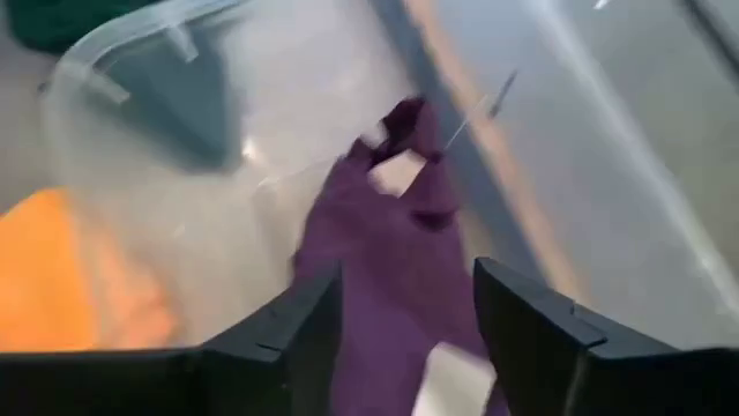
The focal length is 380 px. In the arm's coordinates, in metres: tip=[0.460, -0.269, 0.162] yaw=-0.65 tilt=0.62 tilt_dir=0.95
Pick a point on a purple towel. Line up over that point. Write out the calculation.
Purple towel: at (381, 254)
Going straight down, the gripper lands at: (399, 290)
Offset right in the image ≈ -0.010 m
Offset up in the image ≈ 0.019 m
Image right, in the arm's axes = (cos(yaw), sin(yaw)) = (cos(-0.65), sin(-0.65)) = (0.796, -0.605)
Image up, in the arm's axes = (-sin(yaw), cos(yaw)) = (0.605, 0.796)
Move = offset right · image right + offset up · image up = -0.010 · (0.796, -0.605) + 0.019 · (0.605, 0.796) = (0.004, 0.021) m
Goal = tip + move = (0.460, -0.269) + (0.004, 0.021) = (0.464, -0.248) m
Length of the move = √(0.004² + 0.021²) = 0.021 m
Lined up before moving (within 0.02 m)? 0.021 ≥ 0.02, so no
